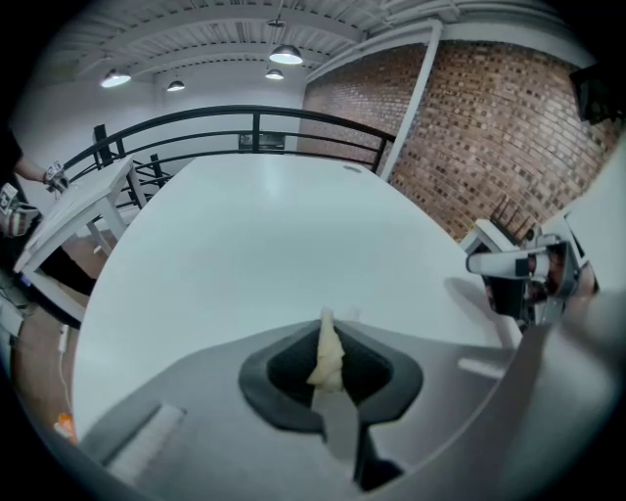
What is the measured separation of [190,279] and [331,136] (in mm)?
3748

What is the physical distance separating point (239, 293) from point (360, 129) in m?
1.770

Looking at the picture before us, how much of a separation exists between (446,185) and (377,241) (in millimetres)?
1511

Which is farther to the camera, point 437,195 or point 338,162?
point 437,195

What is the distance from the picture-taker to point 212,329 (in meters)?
0.087

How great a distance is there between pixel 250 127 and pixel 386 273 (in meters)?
6.132

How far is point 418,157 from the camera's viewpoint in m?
1.245

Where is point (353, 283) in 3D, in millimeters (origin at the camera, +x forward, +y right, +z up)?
(143, 35, -35)

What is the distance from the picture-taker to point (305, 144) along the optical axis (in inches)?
166.51

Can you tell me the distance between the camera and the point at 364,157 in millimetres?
2042

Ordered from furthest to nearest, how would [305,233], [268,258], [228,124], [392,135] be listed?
[228,124] → [392,135] → [305,233] → [268,258]

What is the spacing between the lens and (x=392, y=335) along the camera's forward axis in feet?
0.358

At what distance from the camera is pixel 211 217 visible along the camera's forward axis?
0.555 ft

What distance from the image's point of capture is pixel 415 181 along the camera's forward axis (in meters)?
1.357

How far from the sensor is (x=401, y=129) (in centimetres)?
119.7

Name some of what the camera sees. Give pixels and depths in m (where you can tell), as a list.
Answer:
- crumpled white tissue (327, 355)
- white table (254, 225): 0.175 m

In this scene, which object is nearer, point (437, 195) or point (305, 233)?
point (305, 233)

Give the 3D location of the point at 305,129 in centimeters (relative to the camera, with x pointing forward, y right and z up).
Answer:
(415.0, -45.3, 402.6)
